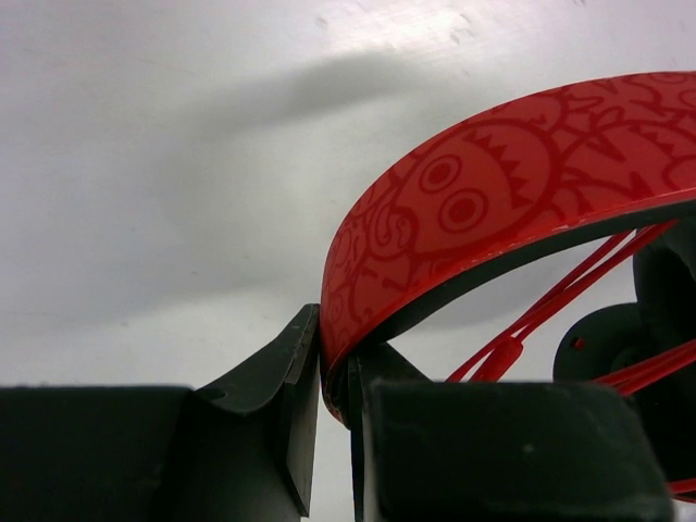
Of the point at (220, 389) and the point at (153, 101), the one with the larger depth is the point at (153, 101).
The point at (273, 318) sits 27.2 centimeters from the camera.
The point at (480, 40) and the point at (220, 389) sit about 21.5 centimeters from each other.
The point at (213, 336) lies at roughly 27.1 centimeters from the camera.
Ranking the point at (52, 504) and the point at (321, 499) by depth, the farther comes out as the point at (321, 499).
The point at (480, 40) appears at a camera distance of 21.5 centimeters.
